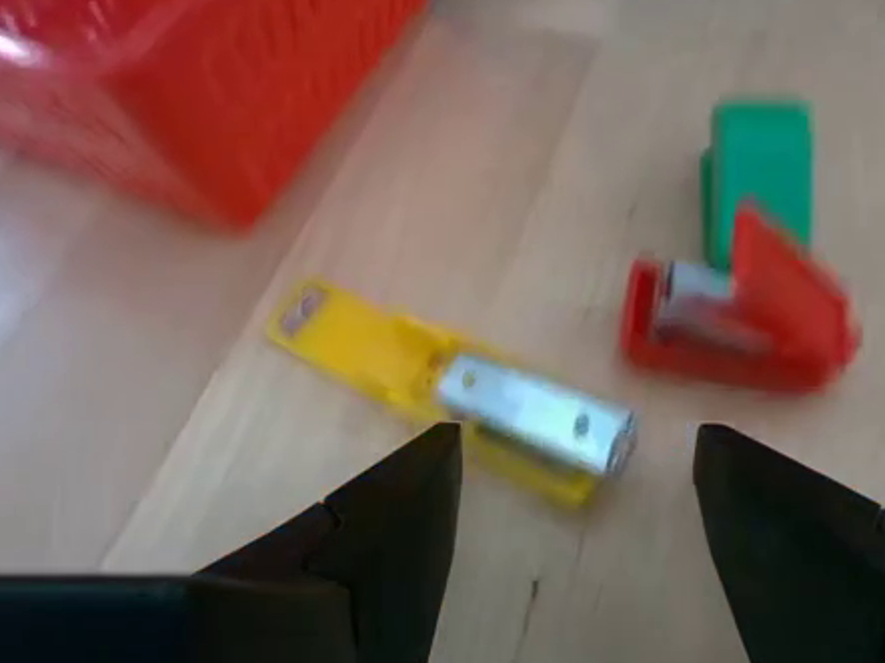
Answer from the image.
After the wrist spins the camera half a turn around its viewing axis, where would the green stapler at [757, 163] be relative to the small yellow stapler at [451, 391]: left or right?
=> left
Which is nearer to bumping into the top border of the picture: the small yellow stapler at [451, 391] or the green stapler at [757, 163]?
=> the green stapler
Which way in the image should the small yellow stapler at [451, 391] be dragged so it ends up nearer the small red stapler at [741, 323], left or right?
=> right
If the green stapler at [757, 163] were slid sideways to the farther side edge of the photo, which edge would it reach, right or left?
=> left
